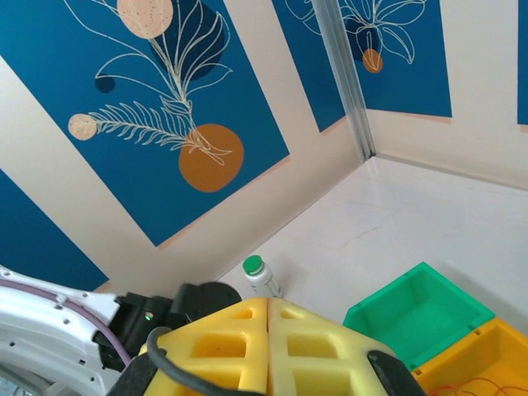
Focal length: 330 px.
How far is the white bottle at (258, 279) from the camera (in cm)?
61.7
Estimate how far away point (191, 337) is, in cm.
6.9
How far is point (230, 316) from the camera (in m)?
0.079
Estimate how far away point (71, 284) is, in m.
0.698
